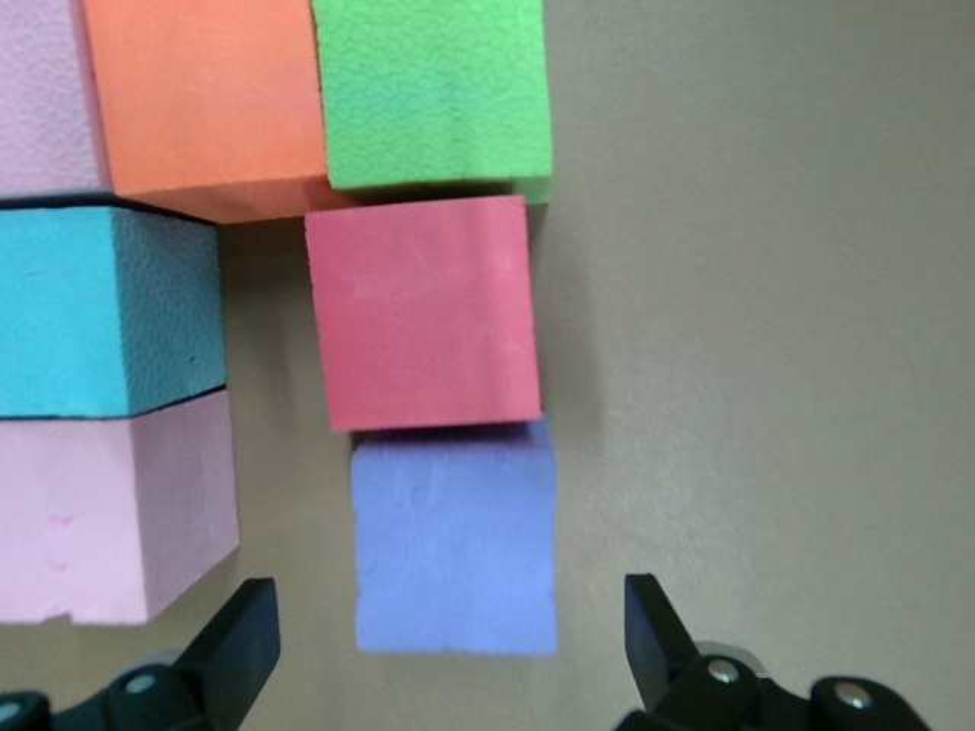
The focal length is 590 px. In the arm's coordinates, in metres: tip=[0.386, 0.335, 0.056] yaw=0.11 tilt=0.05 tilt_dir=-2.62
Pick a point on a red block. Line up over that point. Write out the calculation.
Red block: at (421, 282)
Spot straight below the gripper: (454, 572)
Offset right in the picture ≈ -0.006 m
Offset up in the picture ≈ 0.083 m
Picture right, in the arm's axes = (cos(yaw), sin(yaw)) = (cos(0.11), sin(0.11)) = (0.994, 0.110)
Picture up, in the arm's axes = (-sin(yaw), cos(yaw)) = (-0.110, 0.994)
Move = offset right * picture right + offset up * picture up = -0.006 * (0.994, 0.110) + 0.083 * (-0.110, 0.994) = (-0.015, 0.082) m
Target = tip + move = (0.386, 0.335) + (-0.015, 0.082) = (0.371, 0.417) m
Length of the move = sqrt((-0.015)^2 + 0.082^2) = 0.083 m
Already lined up (within 0.02 m)? 0.083 >= 0.02, so no
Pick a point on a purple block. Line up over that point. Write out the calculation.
Purple block: at (454, 503)
Spot straight below the gripper: (454, 572)
Offset right in the picture ≈ 0.000 m
Offset up in the picture ≈ 0.021 m
Picture right, in the arm's axes = (cos(yaw), sin(yaw)) = (cos(0.11), sin(0.11)) = (0.994, 0.110)
Picture up, in the arm's axes = (-sin(yaw), cos(yaw)) = (-0.110, 0.994)
Move = offset right * picture right + offset up * picture up = 0.000 * (0.994, 0.110) + 0.021 * (-0.110, 0.994) = (-0.002, 0.021) m
Target = tip + move = (0.386, 0.335) + (-0.002, 0.021) = (0.384, 0.356) m
Length of the move = sqrt((-0.002)^2 + 0.021^2) = 0.021 m
Already lined up (within 0.02 m)? 0.021 >= 0.02, so no
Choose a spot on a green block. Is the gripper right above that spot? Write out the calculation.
Green block: at (434, 84)
Spot straight below the gripper: (454, 572)
Offset right in the picture ≈ -0.002 m
Offset up in the picture ≈ 0.132 m
Picture right, in the arm's axes = (cos(yaw), sin(yaw)) = (cos(0.11), sin(0.11)) = (0.994, 0.110)
Picture up, in the arm's axes = (-sin(yaw), cos(yaw)) = (-0.110, 0.994)
Move = offset right * picture right + offset up * picture up = -0.002 * (0.994, 0.110) + 0.132 * (-0.110, 0.994) = (-0.017, 0.131) m
Target = tip + move = (0.386, 0.335) + (-0.017, 0.131) = (0.369, 0.466) m
Length of the move = sqrt((-0.017)^2 + 0.131^2) = 0.132 m
Lined up (within 0.02 m)? 0.132 >= 0.02, so no
